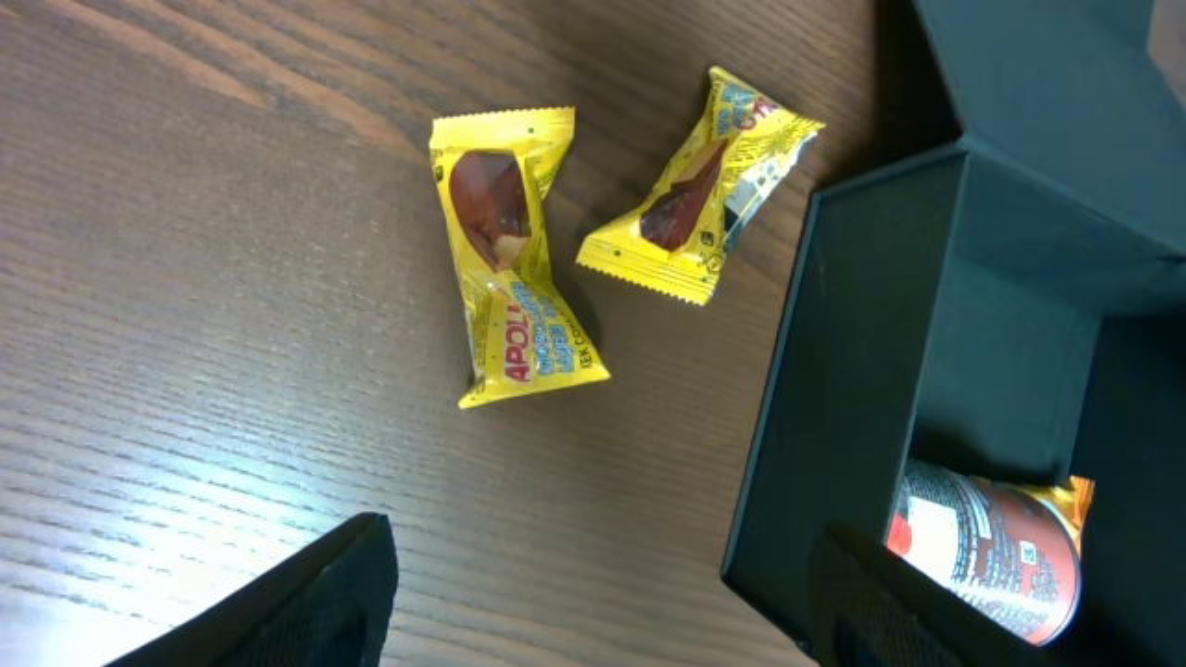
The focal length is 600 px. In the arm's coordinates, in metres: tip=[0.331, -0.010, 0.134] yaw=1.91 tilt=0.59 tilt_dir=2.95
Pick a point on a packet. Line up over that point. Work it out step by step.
Packet: at (501, 149)
Spot straight below the gripper: (473, 435)
Offset right in the image ≈ 0.004 m
Offset up in the image ≈ 0.105 m
Image right, in the arm's axes = (cos(yaw), sin(yaw)) = (cos(1.91), sin(1.91)) = (-0.333, 0.943)
Image up, in the arm's axes = (-sin(yaw), cos(yaw)) = (-0.943, -0.333)
Move = offset right × image right + offset up × image up = 0.004 × (-0.333, 0.943) + 0.105 × (-0.943, -0.333) = (-0.100, -0.031) m
New position = tip + move = (0.331, -0.010) + (-0.100, -0.031) = (0.231, -0.041) m
Distance to move = √((-0.100)² + (-0.031)²) = 0.105 m
Lined up before the move (within 0.02 m)? 0.105 ≥ 0.02, so no
